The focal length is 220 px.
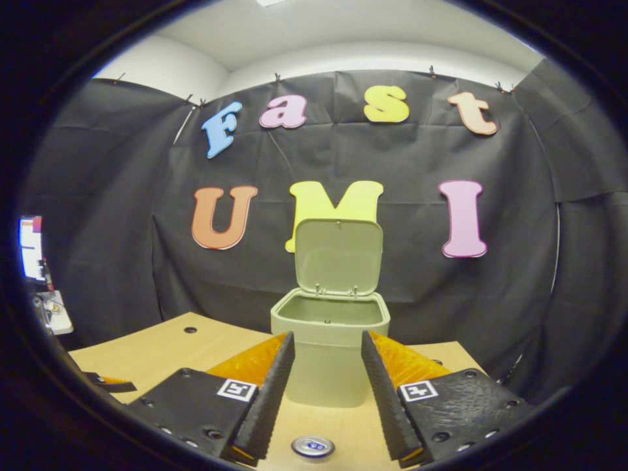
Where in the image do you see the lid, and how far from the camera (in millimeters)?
(339, 256), 475 millimeters

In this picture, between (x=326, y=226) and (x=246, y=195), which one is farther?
(x=246, y=195)

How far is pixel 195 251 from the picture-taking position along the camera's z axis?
0.827 m

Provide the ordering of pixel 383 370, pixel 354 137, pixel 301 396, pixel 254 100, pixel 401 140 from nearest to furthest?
pixel 383 370 < pixel 301 396 < pixel 401 140 < pixel 354 137 < pixel 254 100

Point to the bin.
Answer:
(329,340)

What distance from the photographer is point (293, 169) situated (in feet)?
2.666

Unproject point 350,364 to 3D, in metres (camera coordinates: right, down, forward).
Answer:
(0.058, 0.246, 0.286)

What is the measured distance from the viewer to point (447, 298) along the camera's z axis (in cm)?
59.2

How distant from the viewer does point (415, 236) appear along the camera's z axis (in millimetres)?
651

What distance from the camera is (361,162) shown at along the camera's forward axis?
29.46 inches

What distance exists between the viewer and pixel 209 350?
1.787ft

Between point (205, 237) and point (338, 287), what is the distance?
2.129ft

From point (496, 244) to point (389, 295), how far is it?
0.450m

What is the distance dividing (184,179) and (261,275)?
0.680m

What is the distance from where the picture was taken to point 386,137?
722 millimetres

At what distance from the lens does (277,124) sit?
0.829 m

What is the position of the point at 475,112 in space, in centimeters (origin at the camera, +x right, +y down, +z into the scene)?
(68.5, -62.9, 54.0)

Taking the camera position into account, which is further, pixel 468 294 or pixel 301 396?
pixel 468 294

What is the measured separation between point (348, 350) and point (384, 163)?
713 millimetres
